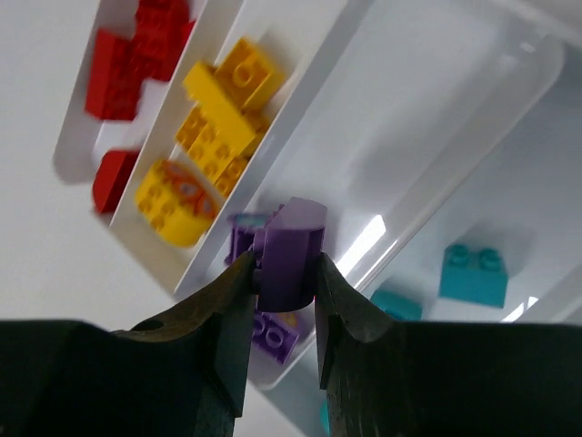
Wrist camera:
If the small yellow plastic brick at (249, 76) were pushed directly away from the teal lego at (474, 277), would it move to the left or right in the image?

left

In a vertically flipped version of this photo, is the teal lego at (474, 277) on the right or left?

right

